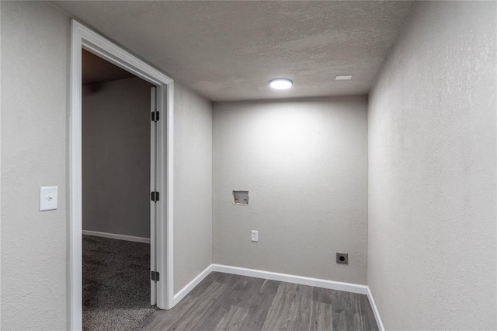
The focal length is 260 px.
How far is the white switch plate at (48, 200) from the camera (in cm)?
129.4
